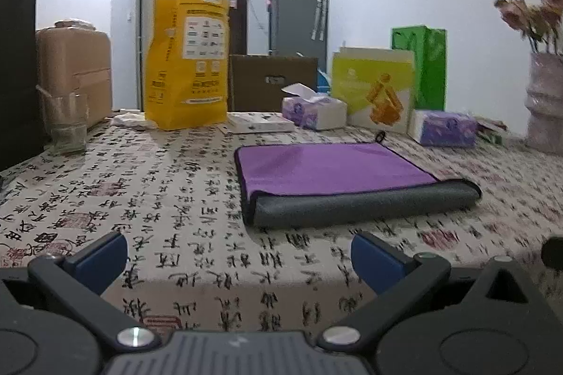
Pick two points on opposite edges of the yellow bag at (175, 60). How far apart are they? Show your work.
Physical span ~ 18.6 cm
Endpoints: (147, 60), (227, 62)
Span in the image = sqrt((227 - 147)**2 + (62 - 60)**2) = 80 px
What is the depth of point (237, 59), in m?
1.499
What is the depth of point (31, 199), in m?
0.377
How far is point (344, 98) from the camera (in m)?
0.834
